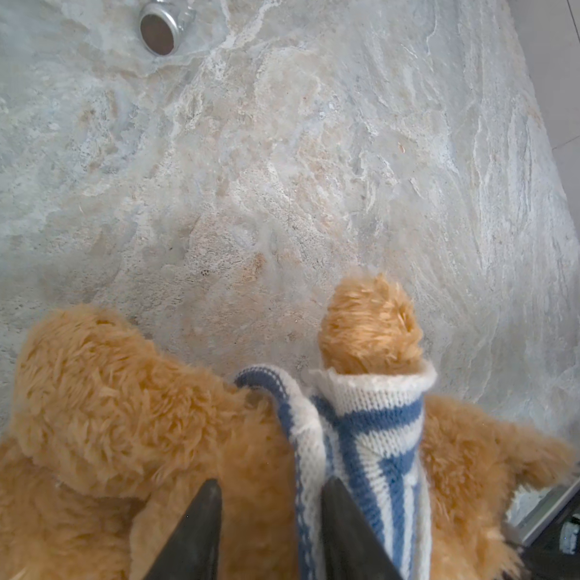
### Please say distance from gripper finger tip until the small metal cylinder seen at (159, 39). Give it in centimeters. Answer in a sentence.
It measures 28.4 cm.

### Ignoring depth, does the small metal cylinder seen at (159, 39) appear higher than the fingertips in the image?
Yes.

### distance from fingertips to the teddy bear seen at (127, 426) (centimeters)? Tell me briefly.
Looks like 5.8 cm.

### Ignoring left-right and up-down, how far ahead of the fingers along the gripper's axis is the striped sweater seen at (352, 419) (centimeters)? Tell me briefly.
2.0 cm from the fingertips.

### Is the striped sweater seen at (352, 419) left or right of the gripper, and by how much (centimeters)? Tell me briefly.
2.8 cm to the right.

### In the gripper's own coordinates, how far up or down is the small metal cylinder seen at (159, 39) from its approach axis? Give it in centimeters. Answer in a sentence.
Shift 14.6 cm up.

